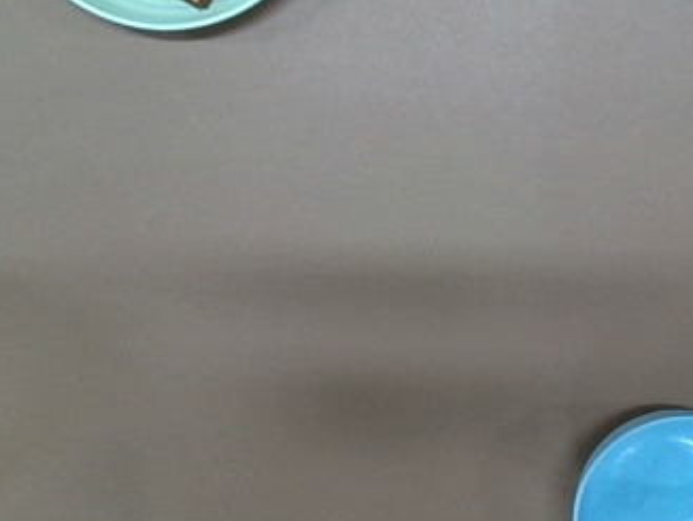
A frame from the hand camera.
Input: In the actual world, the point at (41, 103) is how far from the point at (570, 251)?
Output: 34.9 centimeters.
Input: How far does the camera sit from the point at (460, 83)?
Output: 50.5 centimeters.
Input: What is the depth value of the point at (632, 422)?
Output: 51.3 centimeters.
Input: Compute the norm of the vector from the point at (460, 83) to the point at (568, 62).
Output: 6.8 centimeters.
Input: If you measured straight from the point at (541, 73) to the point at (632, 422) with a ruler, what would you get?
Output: 22.8 centimeters.
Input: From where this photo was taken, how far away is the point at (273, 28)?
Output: 51.4 centimeters.
